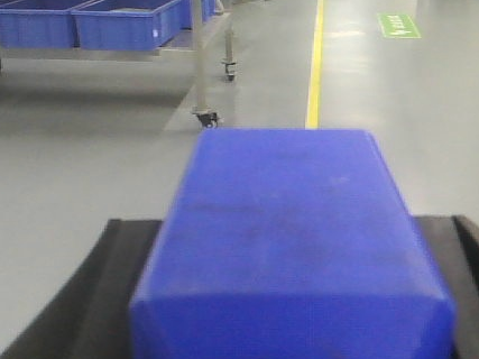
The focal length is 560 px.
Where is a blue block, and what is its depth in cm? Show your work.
Location: (291, 278)
Opposite edges: (149, 260), (432, 260)
Span in pixels = 432 - 149 = 283 px
True span ~ 3.8 cm
Depth = focal length * true span / span in pixels = 560 * 3.8 / 283 = 7.5 cm
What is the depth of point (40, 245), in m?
1.737
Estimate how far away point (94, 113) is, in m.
2.685
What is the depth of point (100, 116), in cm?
266.9
